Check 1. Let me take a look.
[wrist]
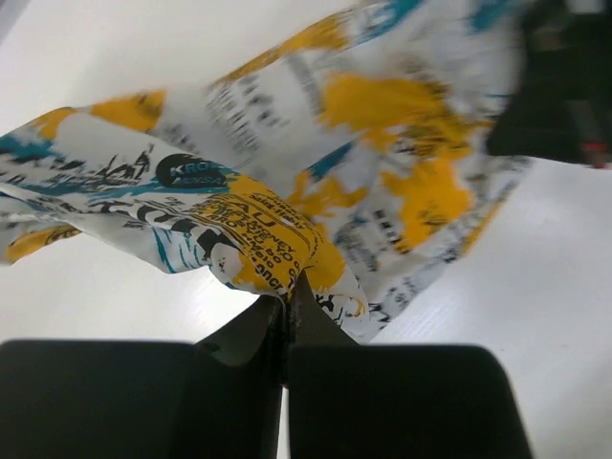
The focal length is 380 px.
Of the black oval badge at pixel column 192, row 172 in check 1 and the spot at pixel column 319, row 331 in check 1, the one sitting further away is the black oval badge at pixel column 192, row 172 in check 1.
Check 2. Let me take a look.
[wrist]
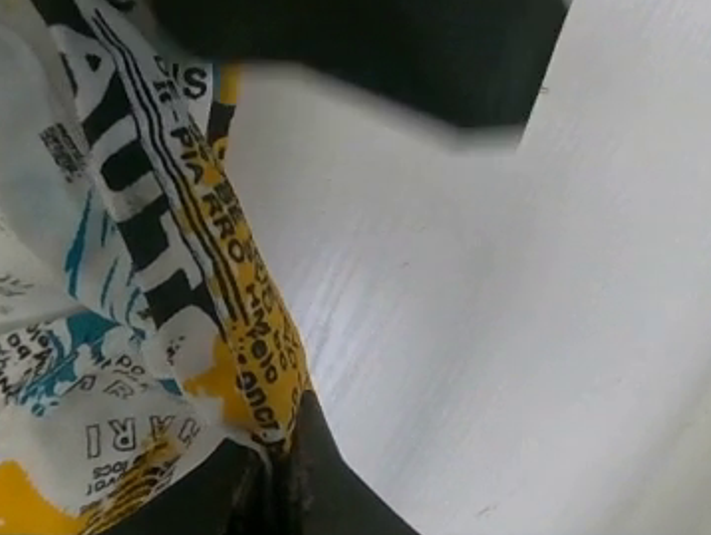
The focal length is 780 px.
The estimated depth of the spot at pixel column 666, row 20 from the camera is 26 cm.
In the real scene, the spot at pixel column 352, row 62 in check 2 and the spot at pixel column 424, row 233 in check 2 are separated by 14 cm, point to point.
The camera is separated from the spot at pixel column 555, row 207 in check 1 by 33 cm.
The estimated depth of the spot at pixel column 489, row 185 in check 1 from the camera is 32 cm.
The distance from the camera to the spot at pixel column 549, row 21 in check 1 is 18 cm.
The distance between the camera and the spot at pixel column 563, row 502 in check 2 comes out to 29 cm.
